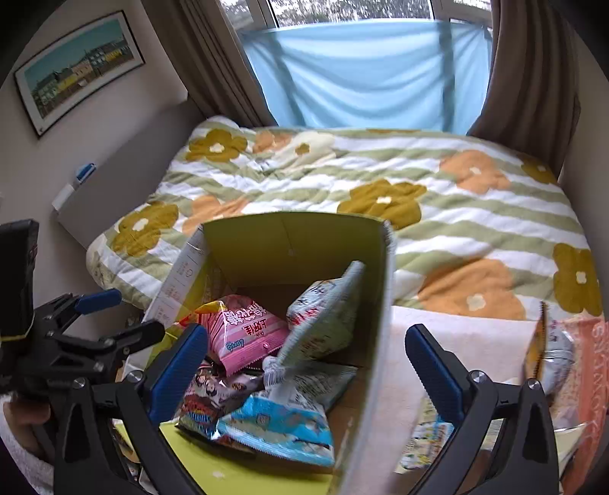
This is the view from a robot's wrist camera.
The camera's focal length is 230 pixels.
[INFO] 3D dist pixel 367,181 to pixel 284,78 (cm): 90.0
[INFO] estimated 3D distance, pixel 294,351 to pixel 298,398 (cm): 4.9
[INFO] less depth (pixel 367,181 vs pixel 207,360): pixel 207,360
